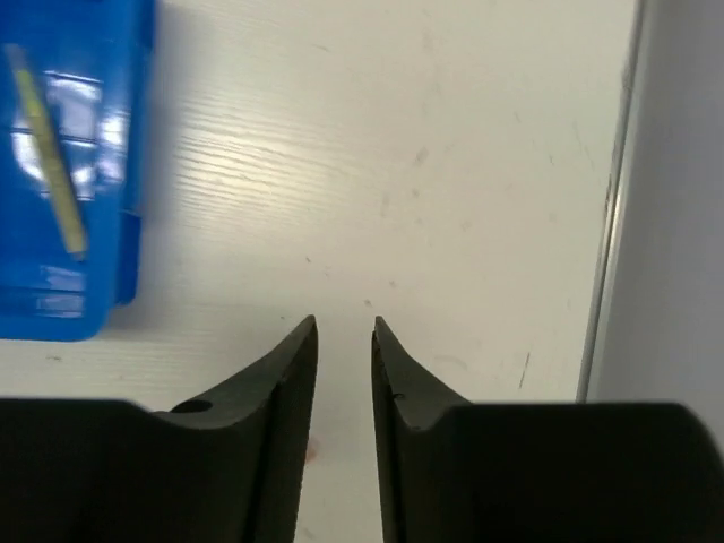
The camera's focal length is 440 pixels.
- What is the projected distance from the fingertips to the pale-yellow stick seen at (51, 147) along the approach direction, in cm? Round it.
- 13 centimetres
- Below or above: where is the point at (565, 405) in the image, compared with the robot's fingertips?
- below
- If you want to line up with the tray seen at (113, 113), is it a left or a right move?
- left
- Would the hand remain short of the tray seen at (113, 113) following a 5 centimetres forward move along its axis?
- yes
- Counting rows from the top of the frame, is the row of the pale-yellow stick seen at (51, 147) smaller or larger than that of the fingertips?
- smaller
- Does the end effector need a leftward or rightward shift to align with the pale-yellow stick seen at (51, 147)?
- left
